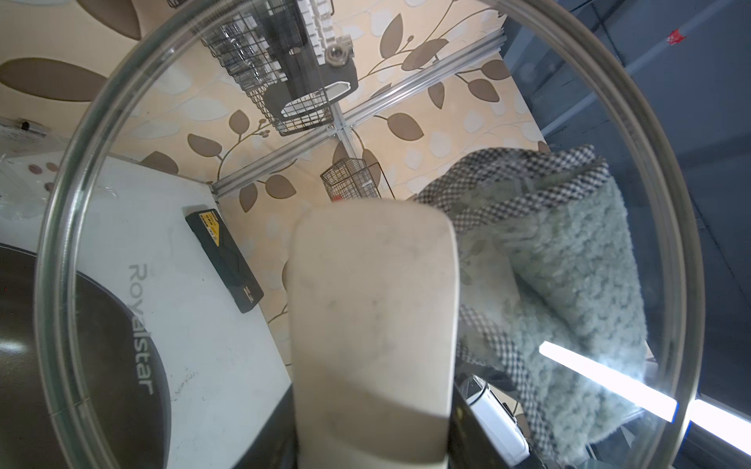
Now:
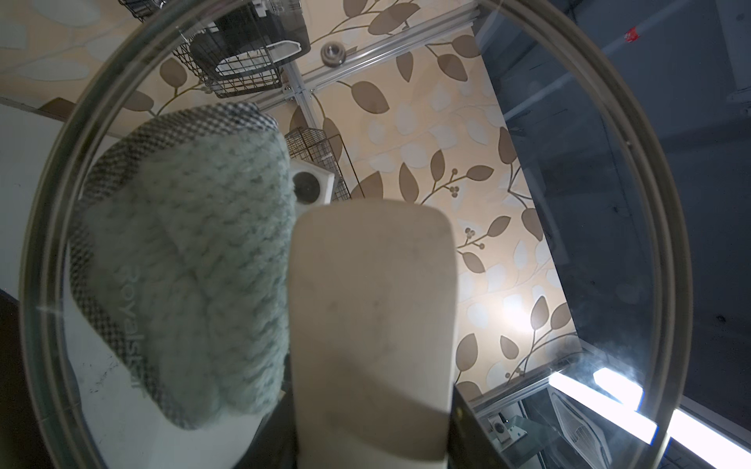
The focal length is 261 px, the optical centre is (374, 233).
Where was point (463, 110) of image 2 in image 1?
[497, 129]
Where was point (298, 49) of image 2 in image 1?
[348, 88]
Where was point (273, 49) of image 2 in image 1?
[329, 90]
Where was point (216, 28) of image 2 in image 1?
[286, 78]
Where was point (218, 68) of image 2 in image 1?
[284, 110]
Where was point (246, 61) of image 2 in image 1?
[307, 102]
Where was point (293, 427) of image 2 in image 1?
on the gripper
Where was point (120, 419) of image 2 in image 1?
[194, 429]
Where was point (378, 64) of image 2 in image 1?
[411, 96]
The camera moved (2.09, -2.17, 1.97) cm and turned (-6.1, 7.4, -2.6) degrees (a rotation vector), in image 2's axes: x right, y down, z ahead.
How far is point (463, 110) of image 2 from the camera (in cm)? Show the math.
Match in image 1: (497, 129)
Lens distortion: small, but non-square pixels can throw off triangulation
Depth ≈ 74.0 cm
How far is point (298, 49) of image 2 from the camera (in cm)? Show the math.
Match in image 1: (348, 88)
Lens distortion: small, but non-square pixels can throw off triangulation
Depth ≈ 32.7 cm
